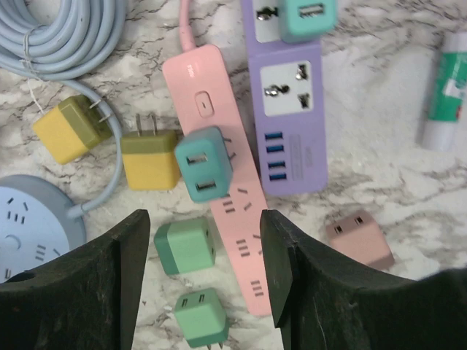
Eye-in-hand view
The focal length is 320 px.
- To get the pink power strip located at (195,71) sliding away from the purple power strip located at (290,130), which side of it do I hit, left or right, camera view?
= right
- Hauling the purple power strip located at (290,130) over to the pink power strip located at (195,71), which side of the purple power strip located at (290,130) is the trailing side, left or right?
= right
- If pixels are streamed from the bottom row upward, does the green cube located at (182,238) arrive after the pink power strip located at (195,71)?
= no
- With y measured upward from the image's bottom edge, which of the purple power strip located at (290,130) or the pink power strip located at (195,71) comes first when sorting by y descending?
= the pink power strip
